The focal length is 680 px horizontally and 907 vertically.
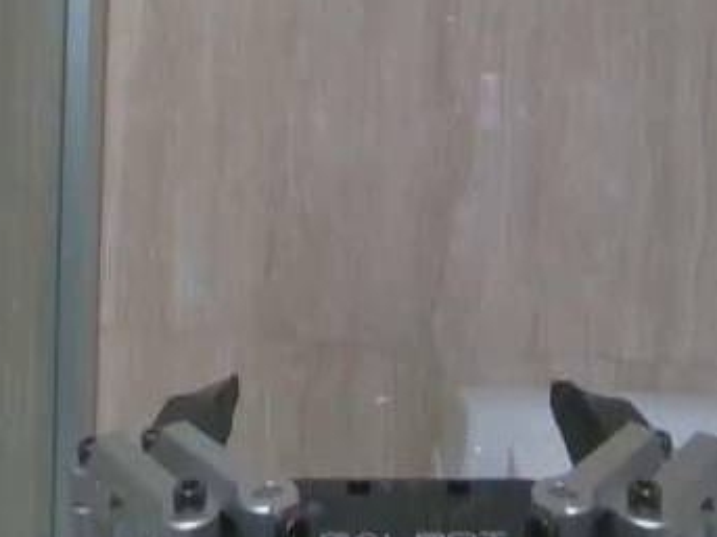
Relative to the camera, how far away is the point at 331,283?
716 millimetres

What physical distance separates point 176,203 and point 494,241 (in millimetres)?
336

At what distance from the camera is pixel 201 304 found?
70.9 centimetres

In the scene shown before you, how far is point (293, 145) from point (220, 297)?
0.462ft

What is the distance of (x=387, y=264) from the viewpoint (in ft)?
2.363

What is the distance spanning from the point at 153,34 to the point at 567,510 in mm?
658

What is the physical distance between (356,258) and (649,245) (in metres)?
0.319

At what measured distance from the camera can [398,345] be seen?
0.723m

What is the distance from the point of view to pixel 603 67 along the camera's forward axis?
2.366 ft

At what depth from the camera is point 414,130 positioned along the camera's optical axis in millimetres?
716

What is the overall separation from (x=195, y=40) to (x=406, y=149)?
0.237 metres

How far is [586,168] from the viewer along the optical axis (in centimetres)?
72.7

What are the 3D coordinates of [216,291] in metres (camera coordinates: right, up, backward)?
(-0.147, -0.017, -0.710)

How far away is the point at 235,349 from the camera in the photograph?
0.713m

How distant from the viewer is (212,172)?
2.313 feet

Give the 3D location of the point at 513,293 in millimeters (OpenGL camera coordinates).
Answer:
(166, -19, -730)

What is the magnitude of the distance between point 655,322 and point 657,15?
251 millimetres

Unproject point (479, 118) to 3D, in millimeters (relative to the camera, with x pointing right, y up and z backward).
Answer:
(130, 122, -720)
